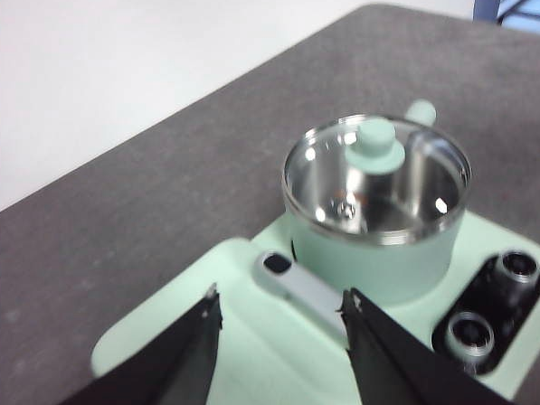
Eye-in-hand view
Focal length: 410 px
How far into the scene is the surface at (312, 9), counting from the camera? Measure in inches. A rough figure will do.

35 inches

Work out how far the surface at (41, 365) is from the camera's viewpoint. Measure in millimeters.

422 millimeters

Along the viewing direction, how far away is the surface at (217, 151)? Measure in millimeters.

648 millimeters

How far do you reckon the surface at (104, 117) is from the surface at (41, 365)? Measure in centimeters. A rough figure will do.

38 centimeters

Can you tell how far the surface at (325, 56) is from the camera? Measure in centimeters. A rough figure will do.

83 centimeters

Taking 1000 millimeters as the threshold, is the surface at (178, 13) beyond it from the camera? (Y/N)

N

